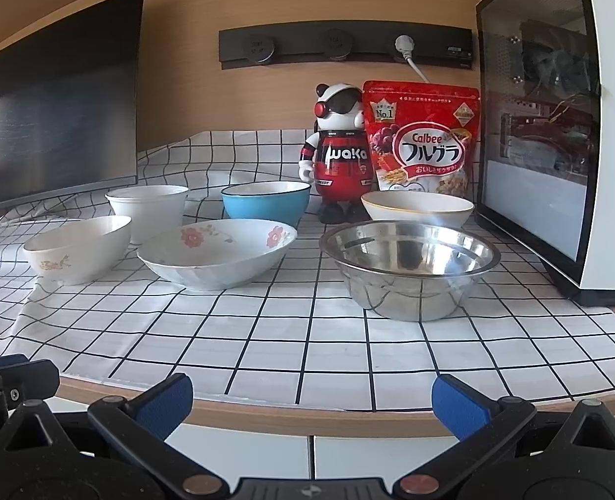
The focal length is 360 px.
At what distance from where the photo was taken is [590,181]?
0.29 metres

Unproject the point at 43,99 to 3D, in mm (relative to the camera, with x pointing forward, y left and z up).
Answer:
(620, 584, 355)

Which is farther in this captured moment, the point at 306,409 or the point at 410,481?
the point at 306,409

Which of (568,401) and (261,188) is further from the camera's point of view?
(261,188)

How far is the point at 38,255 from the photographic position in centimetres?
35.6

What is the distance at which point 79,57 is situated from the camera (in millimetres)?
597

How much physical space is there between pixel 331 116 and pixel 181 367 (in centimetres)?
46.6

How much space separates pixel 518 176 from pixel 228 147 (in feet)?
1.77

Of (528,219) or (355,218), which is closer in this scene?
(528,219)

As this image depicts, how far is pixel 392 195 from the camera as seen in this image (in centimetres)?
54.7

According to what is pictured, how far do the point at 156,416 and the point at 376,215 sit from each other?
1.313 ft

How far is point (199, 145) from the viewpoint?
0.72 meters

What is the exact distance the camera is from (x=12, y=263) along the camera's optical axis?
0.49 metres

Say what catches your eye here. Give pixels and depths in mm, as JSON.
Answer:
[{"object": "tabletop", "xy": [404, 423], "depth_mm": 199}]

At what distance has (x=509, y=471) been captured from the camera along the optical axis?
0.05 metres

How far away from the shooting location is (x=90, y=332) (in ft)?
0.98

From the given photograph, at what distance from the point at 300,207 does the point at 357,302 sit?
0.822 ft

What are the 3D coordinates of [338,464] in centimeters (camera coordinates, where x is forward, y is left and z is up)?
(19.5, -1.9, -12.8)
